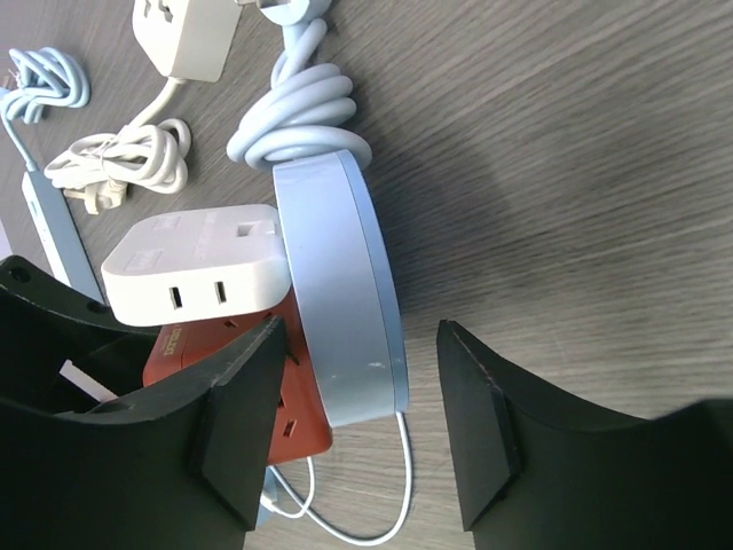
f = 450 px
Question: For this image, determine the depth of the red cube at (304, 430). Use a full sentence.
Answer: Along the camera's viewing axis, the red cube at (304, 430) is 156 mm out.

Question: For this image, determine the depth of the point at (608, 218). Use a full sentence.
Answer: Along the camera's viewing axis, the point at (608, 218) is 145 mm out.

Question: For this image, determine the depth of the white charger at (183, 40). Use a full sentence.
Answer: Along the camera's viewing axis, the white charger at (183, 40) is 231 mm out.

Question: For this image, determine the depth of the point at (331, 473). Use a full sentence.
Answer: Along the camera's viewing axis, the point at (331, 473) is 282 mm out.

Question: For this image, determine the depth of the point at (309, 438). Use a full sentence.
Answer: Along the camera's viewing axis, the point at (309, 438) is 158 mm out.

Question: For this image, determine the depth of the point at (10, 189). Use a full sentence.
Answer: Along the camera's viewing axis, the point at (10, 189) is 666 mm out.

